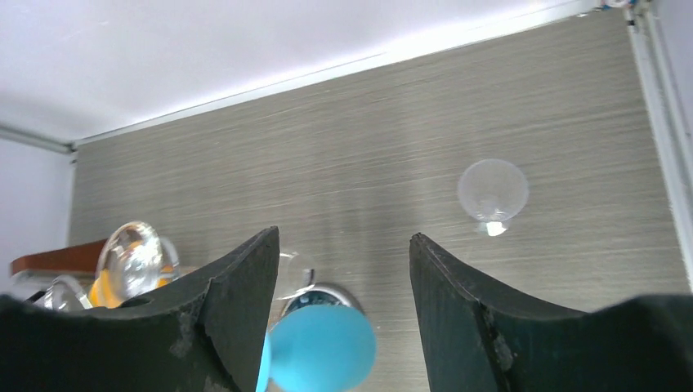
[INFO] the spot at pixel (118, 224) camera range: 0.752 metres
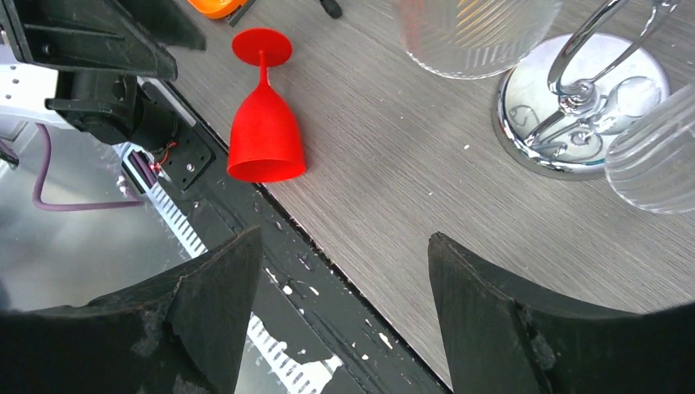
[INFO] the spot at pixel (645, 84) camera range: 0.310 metres
